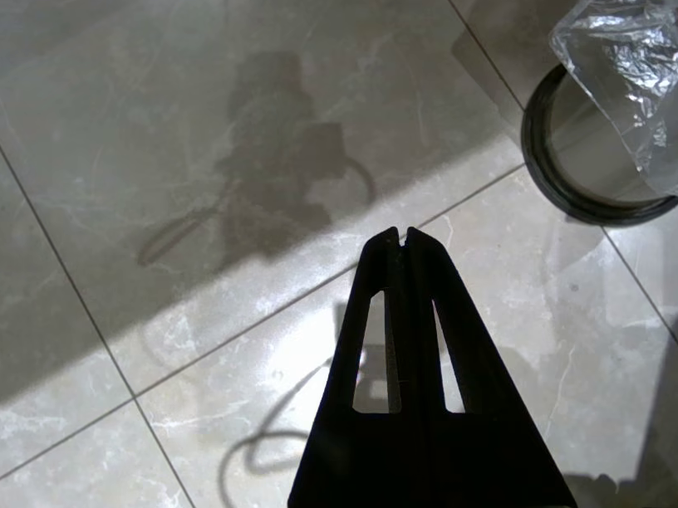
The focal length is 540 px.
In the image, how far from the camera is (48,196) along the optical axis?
0.731 metres

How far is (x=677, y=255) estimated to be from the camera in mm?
683

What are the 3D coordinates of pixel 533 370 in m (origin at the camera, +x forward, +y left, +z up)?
(0.669, -0.246, -0.148)

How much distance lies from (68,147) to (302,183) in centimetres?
32.0

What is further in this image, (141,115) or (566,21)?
(141,115)

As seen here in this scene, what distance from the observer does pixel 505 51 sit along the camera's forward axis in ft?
2.428

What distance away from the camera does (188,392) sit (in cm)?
68.3

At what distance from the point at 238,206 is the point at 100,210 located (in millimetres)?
184

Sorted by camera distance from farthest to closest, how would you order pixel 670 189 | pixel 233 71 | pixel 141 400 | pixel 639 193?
pixel 233 71, pixel 141 400, pixel 639 193, pixel 670 189

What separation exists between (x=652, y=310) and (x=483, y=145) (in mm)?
304

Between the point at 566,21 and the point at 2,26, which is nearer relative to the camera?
the point at 566,21

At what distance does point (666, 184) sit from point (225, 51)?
1.906ft

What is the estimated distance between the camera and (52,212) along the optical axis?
0.727 m

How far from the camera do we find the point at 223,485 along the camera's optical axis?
0.665m

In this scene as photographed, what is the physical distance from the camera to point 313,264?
70.4cm

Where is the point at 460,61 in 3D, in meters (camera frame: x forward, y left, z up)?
(0.741, -0.166, 0.261)

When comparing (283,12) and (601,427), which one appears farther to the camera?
(283,12)

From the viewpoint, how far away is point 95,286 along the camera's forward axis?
2.326 feet

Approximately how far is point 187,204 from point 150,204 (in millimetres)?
48

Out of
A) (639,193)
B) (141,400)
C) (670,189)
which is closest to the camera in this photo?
(670,189)

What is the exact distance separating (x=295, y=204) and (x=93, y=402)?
0.361 m

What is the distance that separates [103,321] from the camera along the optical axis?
70.1 centimetres

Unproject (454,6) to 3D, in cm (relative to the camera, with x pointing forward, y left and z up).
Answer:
(75.5, -16.1, 34.2)
